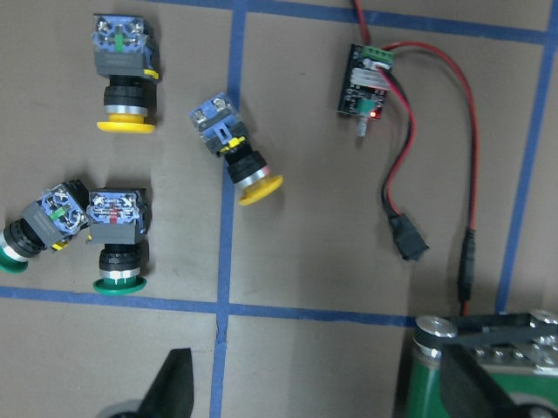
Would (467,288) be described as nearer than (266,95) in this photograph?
No

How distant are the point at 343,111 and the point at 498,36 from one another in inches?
5.17

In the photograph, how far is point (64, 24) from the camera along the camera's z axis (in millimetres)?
296

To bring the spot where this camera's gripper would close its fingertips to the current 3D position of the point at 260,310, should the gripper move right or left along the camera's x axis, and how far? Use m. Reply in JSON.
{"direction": "left", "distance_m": 0.030}

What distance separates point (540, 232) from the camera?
340mm

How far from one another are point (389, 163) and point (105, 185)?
225 mm

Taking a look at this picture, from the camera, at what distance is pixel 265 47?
11.96 inches

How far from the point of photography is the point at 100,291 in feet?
0.990

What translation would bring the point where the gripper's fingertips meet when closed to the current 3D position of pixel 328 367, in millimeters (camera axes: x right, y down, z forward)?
(29, 81, 196)

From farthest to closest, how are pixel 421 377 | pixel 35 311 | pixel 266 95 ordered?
pixel 35 311, pixel 266 95, pixel 421 377

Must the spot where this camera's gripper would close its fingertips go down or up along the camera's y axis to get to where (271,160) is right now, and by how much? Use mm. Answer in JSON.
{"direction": "up", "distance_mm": 97}

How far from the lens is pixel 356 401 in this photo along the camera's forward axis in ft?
1.191

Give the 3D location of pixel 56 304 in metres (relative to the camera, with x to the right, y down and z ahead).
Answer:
(-0.187, 0.078, 0.335)

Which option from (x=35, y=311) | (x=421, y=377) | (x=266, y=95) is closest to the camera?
(x=421, y=377)

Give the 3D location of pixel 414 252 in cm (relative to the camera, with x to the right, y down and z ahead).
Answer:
(10.7, 3.3, 32.4)

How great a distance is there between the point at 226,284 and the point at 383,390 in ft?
0.561

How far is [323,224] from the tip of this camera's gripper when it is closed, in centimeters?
17.9

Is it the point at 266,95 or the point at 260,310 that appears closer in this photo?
the point at 266,95

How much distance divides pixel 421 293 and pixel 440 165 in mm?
110

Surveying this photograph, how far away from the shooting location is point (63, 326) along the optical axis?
33.9cm

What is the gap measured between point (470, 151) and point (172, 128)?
0.237 metres

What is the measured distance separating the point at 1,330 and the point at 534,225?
45.5cm

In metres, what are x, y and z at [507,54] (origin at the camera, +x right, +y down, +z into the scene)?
(0.175, -0.121, 0.311)

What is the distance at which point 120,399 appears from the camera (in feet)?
1.160

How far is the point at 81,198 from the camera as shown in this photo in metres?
0.301

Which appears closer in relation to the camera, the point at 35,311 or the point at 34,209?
the point at 34,209

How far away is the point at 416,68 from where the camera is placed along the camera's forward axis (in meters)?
0.310
